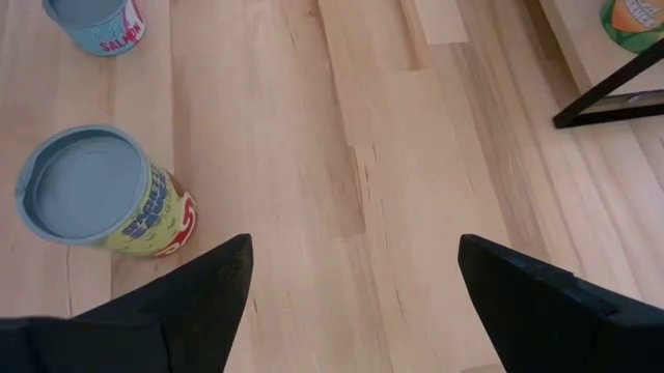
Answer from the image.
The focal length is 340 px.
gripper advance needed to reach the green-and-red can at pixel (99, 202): 0.062 m
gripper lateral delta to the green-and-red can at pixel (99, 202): 0.130 m to the left
